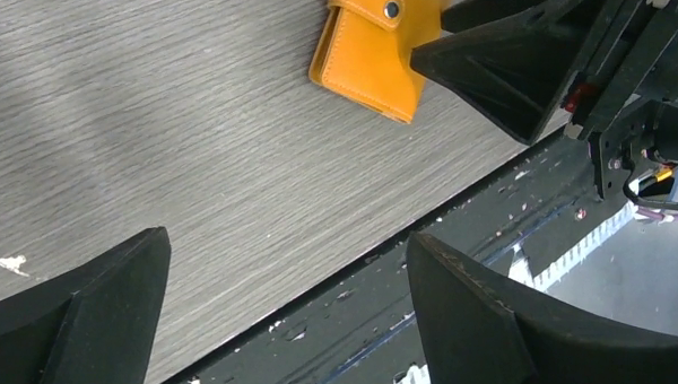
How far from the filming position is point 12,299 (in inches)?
3.31

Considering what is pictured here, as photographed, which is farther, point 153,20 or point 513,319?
point 153,20

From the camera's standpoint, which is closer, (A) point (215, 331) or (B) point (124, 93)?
(B) point (124, 93)

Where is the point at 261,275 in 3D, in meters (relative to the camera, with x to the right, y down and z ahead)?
(-0.046, 0.048, 0.283)

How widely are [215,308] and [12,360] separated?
213 millimetres

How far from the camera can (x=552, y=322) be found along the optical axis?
7.9 cm

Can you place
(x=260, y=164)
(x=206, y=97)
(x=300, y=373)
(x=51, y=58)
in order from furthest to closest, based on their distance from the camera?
(x=300, y=373) → (x=260, y=164) → (x=206, y=97) → (x=51, y=58)

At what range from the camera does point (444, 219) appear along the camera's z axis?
361 mm

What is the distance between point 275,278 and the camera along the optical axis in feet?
0.947

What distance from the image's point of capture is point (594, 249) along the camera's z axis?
485mm

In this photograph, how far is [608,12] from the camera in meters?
0.192

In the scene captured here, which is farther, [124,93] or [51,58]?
[124,93]

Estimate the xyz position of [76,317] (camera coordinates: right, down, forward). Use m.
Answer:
(-0.046, 0.022, 0.082)

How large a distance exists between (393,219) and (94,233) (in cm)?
18.8

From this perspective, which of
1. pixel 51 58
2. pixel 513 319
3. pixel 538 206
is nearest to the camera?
pixel 513 319

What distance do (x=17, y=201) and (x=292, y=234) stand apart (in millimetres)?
144

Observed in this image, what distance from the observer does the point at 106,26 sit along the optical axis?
208 mm

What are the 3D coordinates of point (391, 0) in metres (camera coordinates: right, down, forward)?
(0.028, -0.104, 0.265)

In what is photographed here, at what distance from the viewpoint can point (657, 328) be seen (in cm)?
59.8

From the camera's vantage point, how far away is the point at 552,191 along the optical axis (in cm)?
42.8

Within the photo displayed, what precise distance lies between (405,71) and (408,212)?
0.099 m

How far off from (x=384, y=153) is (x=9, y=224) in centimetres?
21.1

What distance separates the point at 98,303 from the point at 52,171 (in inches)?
5.72
